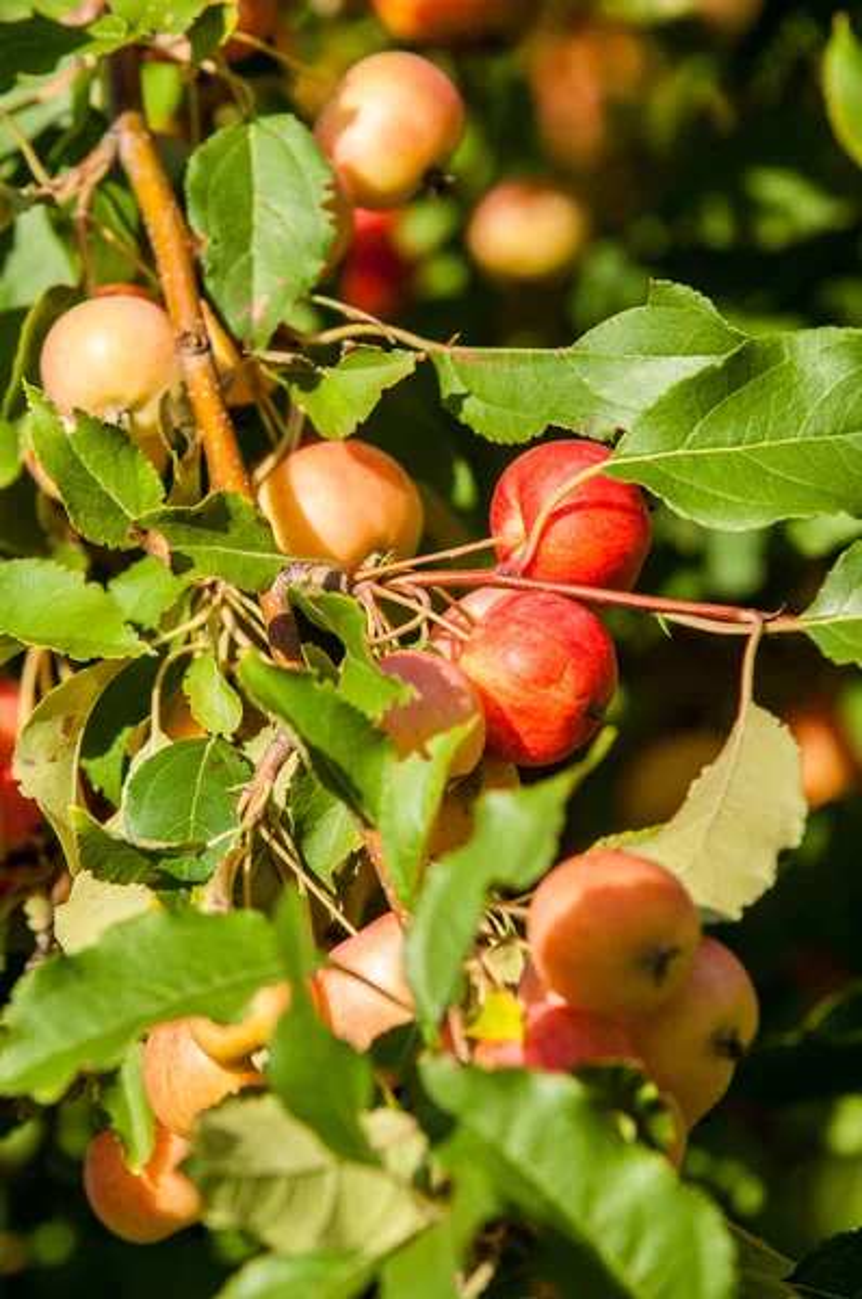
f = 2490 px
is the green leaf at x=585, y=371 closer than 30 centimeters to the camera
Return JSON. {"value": false}
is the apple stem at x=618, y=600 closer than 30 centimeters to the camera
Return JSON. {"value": false}
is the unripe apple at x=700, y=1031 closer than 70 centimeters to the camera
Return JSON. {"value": true}
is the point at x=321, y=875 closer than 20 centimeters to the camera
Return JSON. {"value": false}
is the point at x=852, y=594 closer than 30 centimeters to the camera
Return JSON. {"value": false}
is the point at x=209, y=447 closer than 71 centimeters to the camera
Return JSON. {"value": true}
